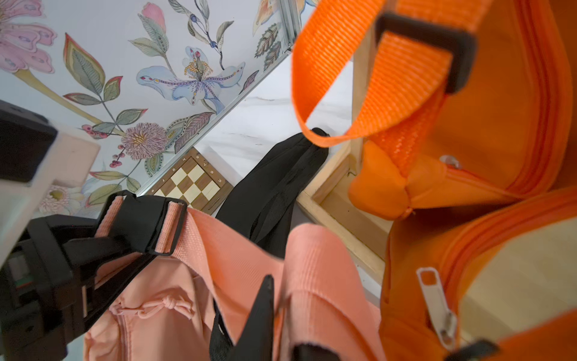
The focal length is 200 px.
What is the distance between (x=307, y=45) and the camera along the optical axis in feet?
0.284

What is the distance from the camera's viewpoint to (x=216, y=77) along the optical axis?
48.0cm

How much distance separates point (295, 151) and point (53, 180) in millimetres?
259

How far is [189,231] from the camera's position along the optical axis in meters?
0.163

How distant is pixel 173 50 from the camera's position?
0.392m

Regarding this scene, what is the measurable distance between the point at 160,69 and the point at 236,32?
0.599 ft

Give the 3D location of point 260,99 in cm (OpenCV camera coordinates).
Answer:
(-4.8, -15.3, 44.7)

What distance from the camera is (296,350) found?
62 millimetres

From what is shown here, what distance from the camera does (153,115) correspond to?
428mm

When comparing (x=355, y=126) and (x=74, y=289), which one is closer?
(x=355, y=126)

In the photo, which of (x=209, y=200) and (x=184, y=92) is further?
(x=184, y=92)

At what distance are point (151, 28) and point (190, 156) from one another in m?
0.217

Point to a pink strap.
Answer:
[218, 243]

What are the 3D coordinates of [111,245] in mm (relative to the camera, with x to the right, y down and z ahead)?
(-123, 49, 146)

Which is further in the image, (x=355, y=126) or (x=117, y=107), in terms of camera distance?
(x=117, y=107)

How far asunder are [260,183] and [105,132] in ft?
1.071

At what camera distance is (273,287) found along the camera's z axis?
85 mm

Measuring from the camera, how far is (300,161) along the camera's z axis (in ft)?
0.999
